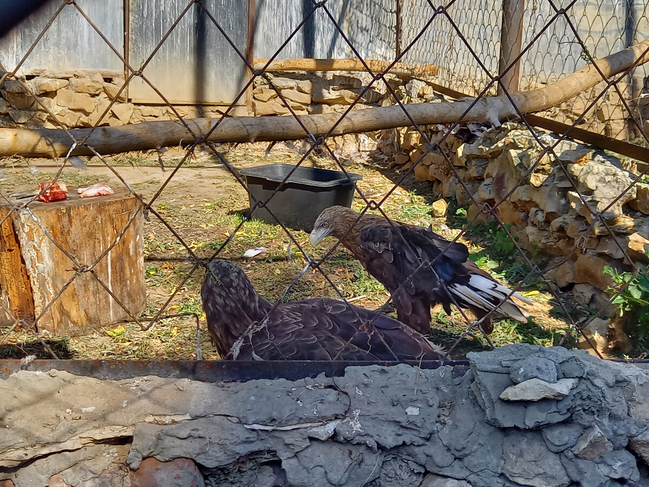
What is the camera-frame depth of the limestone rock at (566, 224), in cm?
446.5
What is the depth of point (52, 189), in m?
3.592
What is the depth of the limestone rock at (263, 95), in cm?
936.7
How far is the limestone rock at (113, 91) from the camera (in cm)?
865.6
